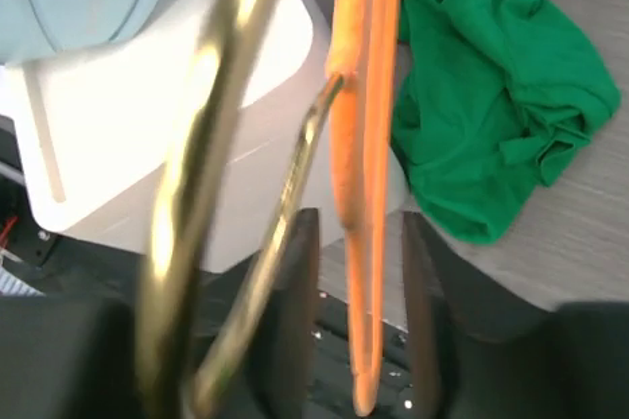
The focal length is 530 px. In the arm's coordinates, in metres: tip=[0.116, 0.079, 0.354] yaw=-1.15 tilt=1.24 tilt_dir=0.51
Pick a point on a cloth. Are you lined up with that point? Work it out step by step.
Cloth: pixel (508, 90)
Going straight down, the gripper lands at: (463, 303)
Error right in the picture ≈ 0.053 m
Error up in the picture ≈ 0.174 m
Picture right, in the arm's axes = (cos(yaw), sin(yaw)) = (cos(-1.15), sin(-1.15)) = (0.408, -0.913)
Picture up, in the arm's axes = (-sin(yaw), cos(yaw)) = (0.913, 0.408)
Move = error right × picture right + error up × picture up = 0.053 × (0.408, -0.913) + 0.174 × (0.913, 0.408) = (0.180, 0.023) m
Target = tip + move = (0.116, 0.079) + (0.180, 0.023) = (0.296, 0.102) m
Distance to move = √(0.180² + 0.023²) = 0.181 m
Lined up (within 0.02 m)? 0.181 ≥ 0.02, so no
